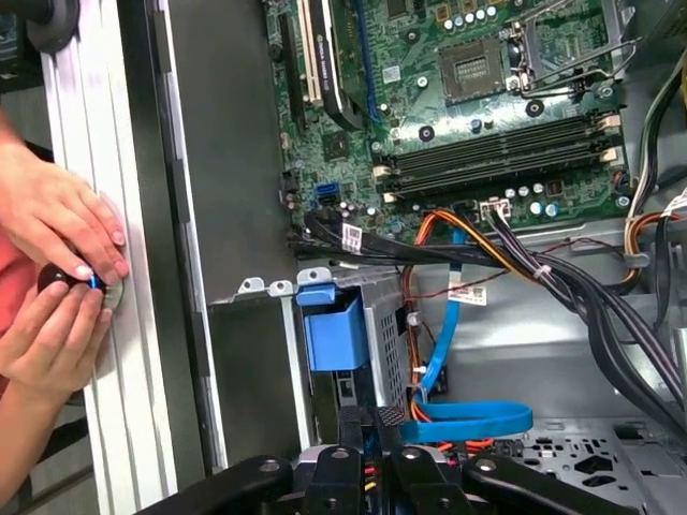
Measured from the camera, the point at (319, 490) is 0.095 metres away.
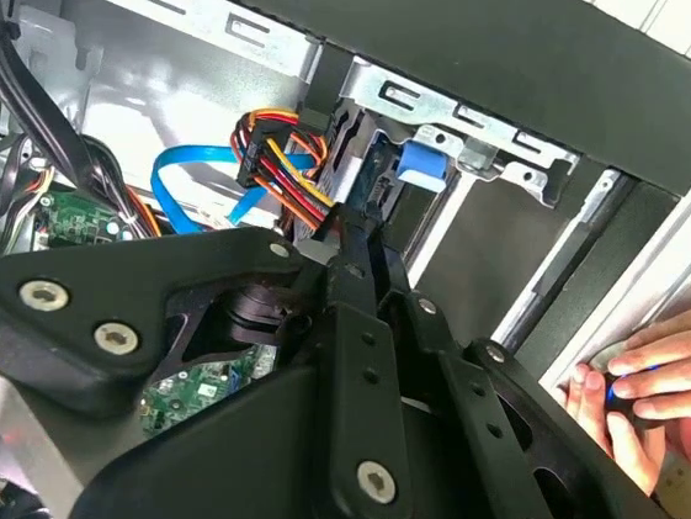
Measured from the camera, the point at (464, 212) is 0.299 metres away.
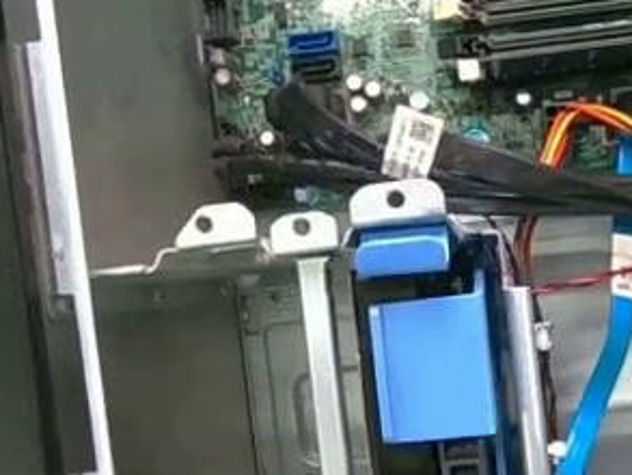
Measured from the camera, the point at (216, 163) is 0.295 metres away.
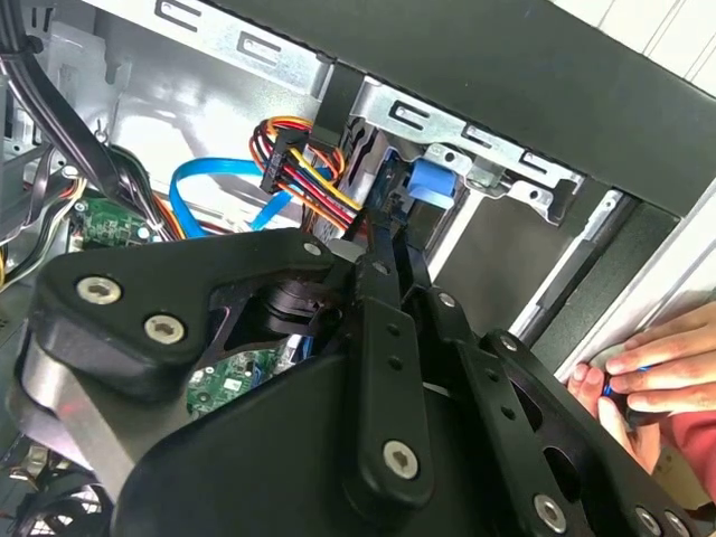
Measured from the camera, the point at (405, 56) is 0.123 metres away.
